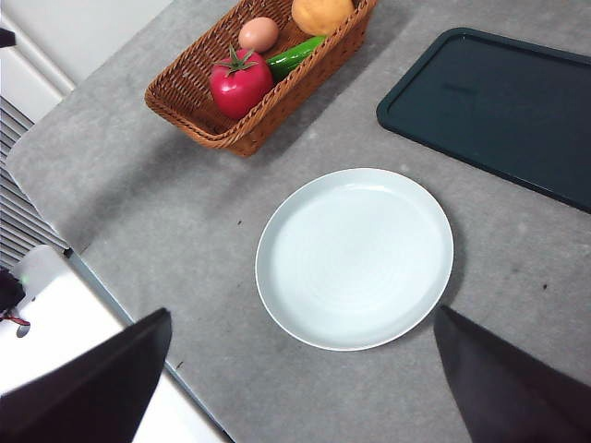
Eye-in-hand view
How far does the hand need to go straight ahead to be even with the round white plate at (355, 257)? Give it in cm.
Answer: 25.2 centimetres
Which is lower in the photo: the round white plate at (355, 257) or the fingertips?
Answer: the fingertips
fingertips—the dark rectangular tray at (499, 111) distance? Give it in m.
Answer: 0.389 metres
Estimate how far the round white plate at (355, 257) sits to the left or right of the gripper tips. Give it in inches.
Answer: right: 1.9 inches
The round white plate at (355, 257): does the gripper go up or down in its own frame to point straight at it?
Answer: down
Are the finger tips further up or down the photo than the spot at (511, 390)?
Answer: up
